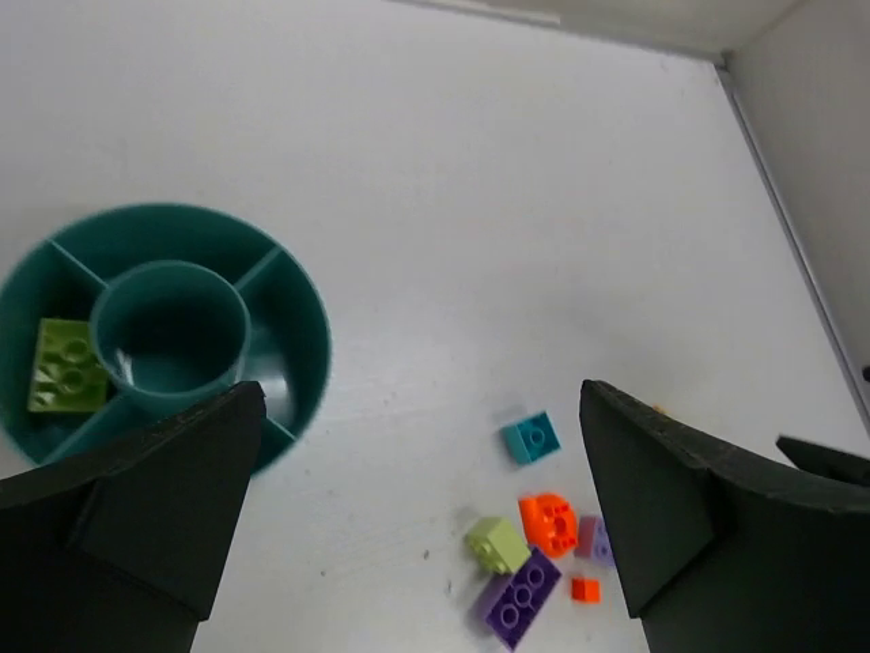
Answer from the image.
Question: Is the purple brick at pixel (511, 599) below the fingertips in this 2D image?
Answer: Yes.

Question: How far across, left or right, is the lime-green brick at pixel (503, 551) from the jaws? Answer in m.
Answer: The left/right displacement of the lime-green brick at pixel (503, 551) relative to the tool tip is 0.049 m right.

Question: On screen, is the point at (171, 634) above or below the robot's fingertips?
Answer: The point at (171, 634) appears below the robot's fingertips in the shot.

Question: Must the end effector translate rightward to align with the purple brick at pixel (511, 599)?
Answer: Yes.

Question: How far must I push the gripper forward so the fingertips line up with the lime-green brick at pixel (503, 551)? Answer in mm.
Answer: The forward distance from the fingertips along the approach axis to the lime-green brick at pixel (503, 551) is 28 mm.

